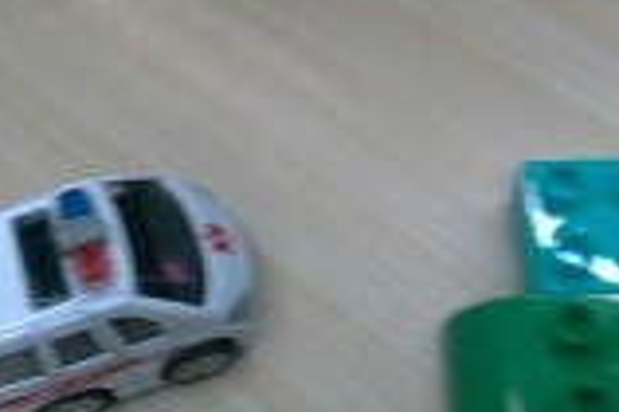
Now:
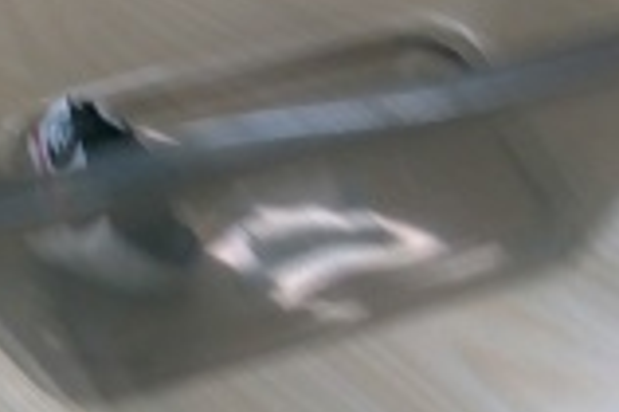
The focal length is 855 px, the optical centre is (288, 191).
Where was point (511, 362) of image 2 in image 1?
out of view
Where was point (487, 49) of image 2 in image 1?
out of view
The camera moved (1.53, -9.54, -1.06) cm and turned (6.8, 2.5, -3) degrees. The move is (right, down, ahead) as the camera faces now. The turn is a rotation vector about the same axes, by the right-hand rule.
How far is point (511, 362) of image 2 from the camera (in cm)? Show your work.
Match in image 1: out of view, so can't triangulate
Depth ~ 26.7 cm
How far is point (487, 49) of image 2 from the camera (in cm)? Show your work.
Match in image 1: out of view, so can't triangulate
Depth ~ 34.1 cm
